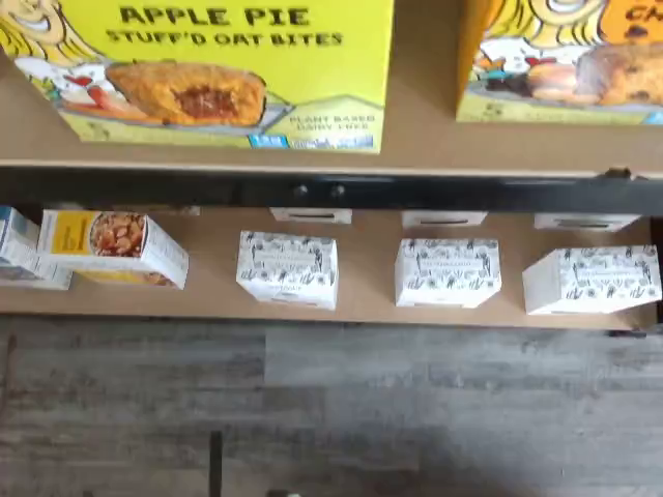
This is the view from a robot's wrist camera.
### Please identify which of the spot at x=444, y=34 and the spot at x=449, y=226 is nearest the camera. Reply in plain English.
That's the spot at x=444, y=34.

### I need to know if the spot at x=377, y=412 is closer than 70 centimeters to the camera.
No

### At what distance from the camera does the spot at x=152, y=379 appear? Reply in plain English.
Roughly 100.8 centimeters.

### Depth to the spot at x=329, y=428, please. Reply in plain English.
Looks like 98.1 centimeters.

